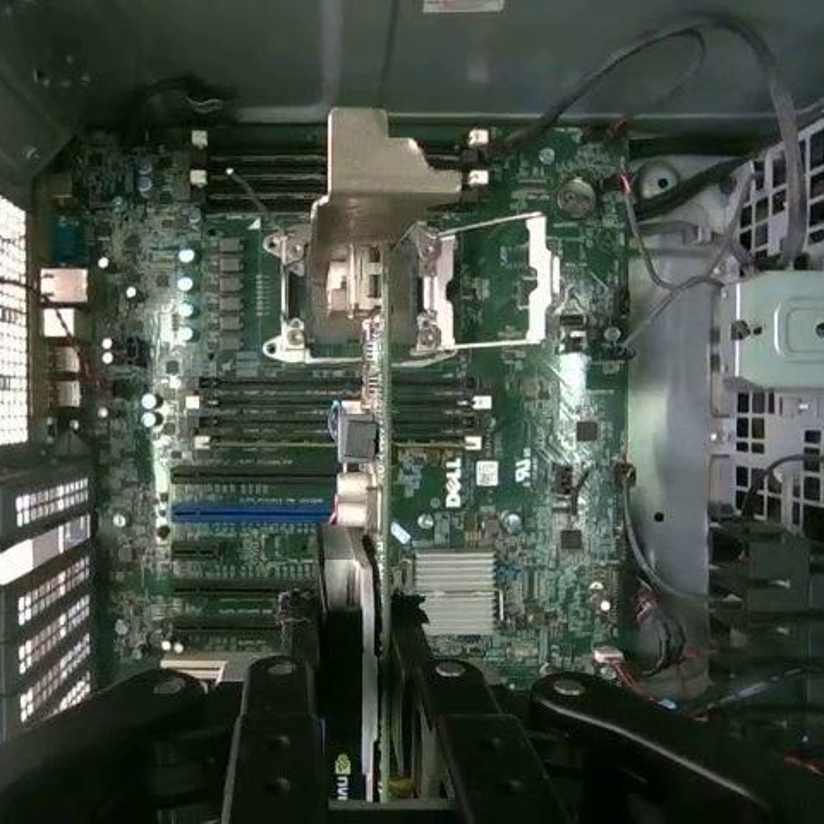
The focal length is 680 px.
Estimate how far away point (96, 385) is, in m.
0.36
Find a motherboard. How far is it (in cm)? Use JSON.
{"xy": [224, 428], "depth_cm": 35.8}
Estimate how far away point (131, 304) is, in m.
0.36
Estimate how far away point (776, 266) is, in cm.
29.5
